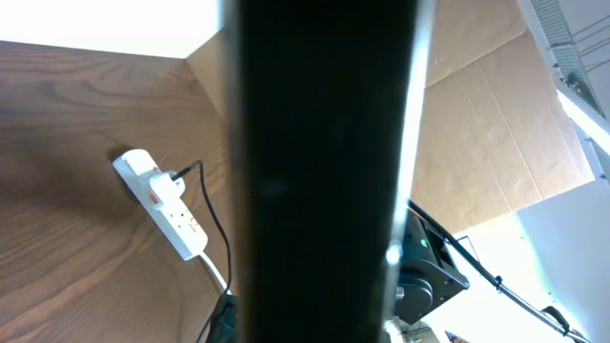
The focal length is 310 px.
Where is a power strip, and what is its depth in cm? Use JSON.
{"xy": [157, 191], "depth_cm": 48.2}
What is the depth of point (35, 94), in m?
0.433
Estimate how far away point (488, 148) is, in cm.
77.9
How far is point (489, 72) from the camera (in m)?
0.724
